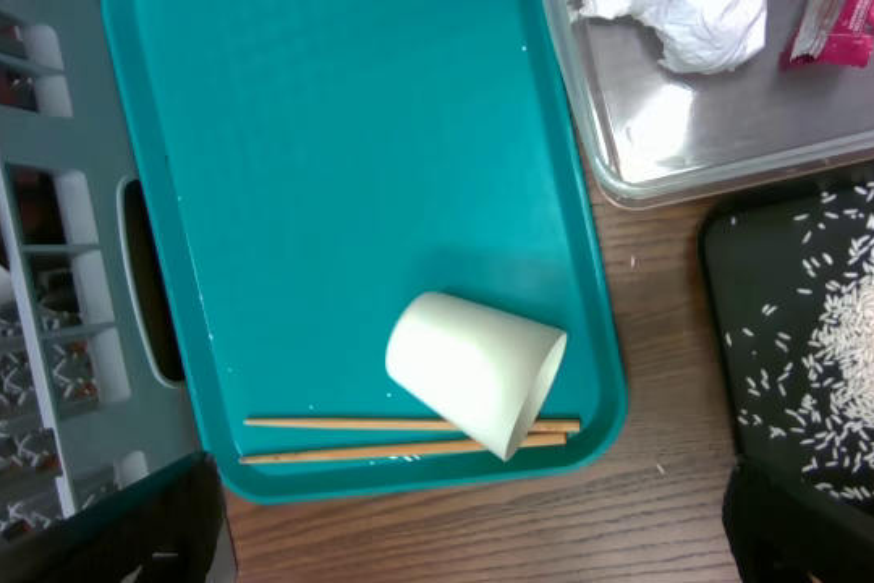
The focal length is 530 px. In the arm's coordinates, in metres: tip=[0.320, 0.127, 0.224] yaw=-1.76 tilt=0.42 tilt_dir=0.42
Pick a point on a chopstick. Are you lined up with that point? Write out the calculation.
Chopstick: at (538, 439)
Going straight down, the gripper lands at: (567, 314)
Offset right in the picture ≈ -0.015 m
Offset up in the picture ≈ -0.077 m
Picture right, in the arm's axes = (cos(yaw), sin(yaw)) = (cos(-1.76), sin(-1.76)) = (-0.188, -0.982)
Picture up, in the arm's axes = (-sin(yaw), cos(yaw)) = (0.982, -0.188)
Move = offset right * picture right + offset up * picture up = -0.015 * (-0.188, -0.982) + (-0.077) * (0.982, -0.188) = (-0.073, 0.029) m
New position = tip + move = (0.320, 0.127) + (-0.073, 0.029) = (0.247, 0.156) m
Distance to move = sqrt((-0.073)^2 + 0.029^2) = 0.079 m
Lined up (within 0.02 m)? 0.079 >= 0.02, so no
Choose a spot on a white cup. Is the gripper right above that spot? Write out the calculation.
White cup: at (473, 358)
Going straight down, the gripper lands at: (567, 314)
Offset right in the picture ≈ -0.042 m
Offset up in the picture ≈ -0.016 m
Picture right, in the arm's axes = (cos(yaw), sin(yaw)) = (cos(-1.76), sin(-1.76)) = (-0.188, -0.982)
Picture up, in the arm's axes = (-sin(yaw), cos(yaw)) = (0.982, -0.188)
Move = offset right * picture right + offset up * picture up = -0.042 * (-0.188, -0.982) + (-0.016) * (0.982, -0.188) = (-0.008, 0.044) m
New position = tip + move = (0.320, 0.127) + (-0.008, 0.044) = (0.312, 0.171) m
Distance to move = sqrt((-0.008)^2 + 0.044^2) = 0.045 m
Lined up (within 0.02 m)? 0.045 >= 0.02, so no
